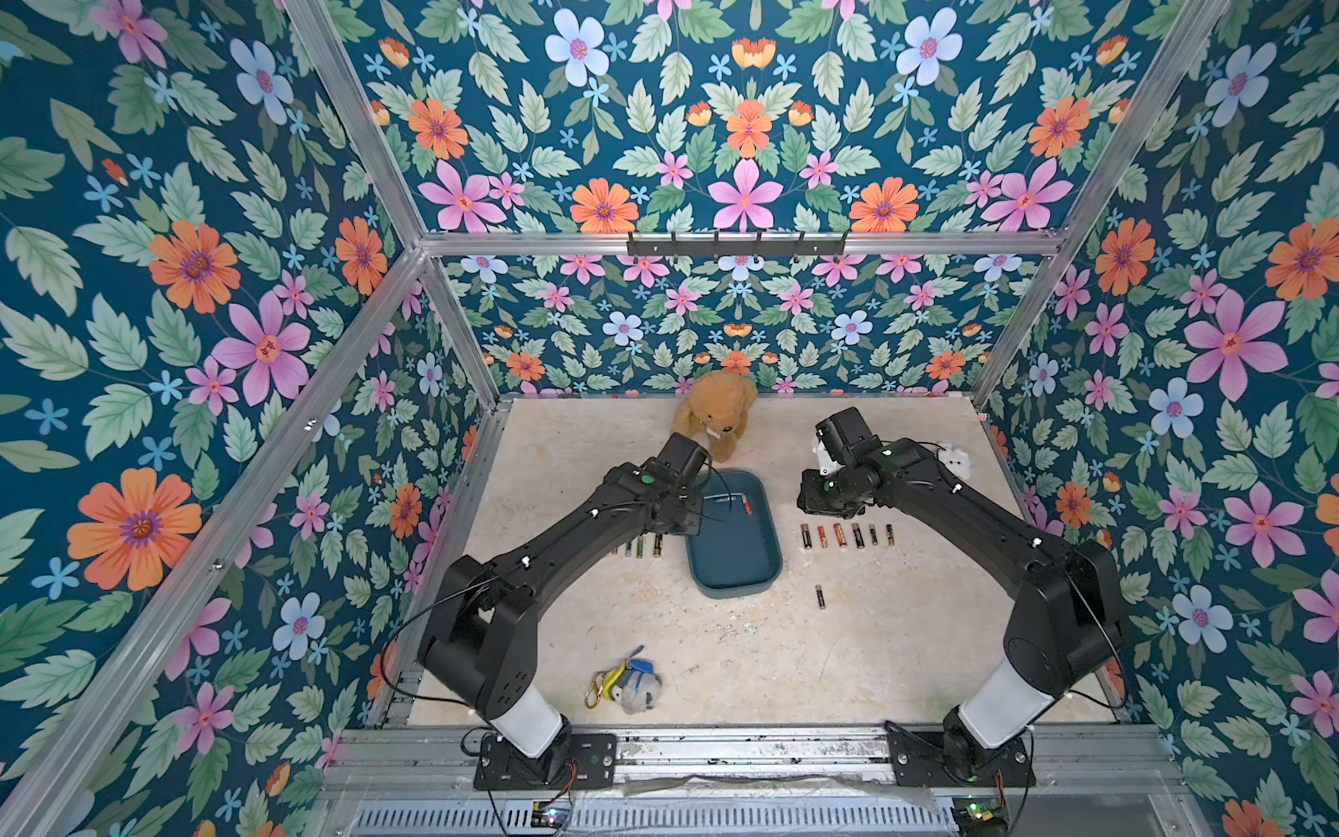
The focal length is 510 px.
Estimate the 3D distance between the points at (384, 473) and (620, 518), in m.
0.58
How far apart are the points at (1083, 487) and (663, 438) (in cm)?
82.0
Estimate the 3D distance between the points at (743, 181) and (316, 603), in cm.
94.1
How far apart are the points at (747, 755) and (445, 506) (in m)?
0.78
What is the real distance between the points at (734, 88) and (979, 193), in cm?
46.6
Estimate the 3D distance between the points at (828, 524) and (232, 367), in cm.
93.0
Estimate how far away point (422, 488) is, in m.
1.01
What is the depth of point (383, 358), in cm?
89.2
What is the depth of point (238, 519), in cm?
57.6
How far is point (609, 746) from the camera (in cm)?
76.6
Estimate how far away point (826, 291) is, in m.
1.06
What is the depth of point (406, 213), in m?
0.90
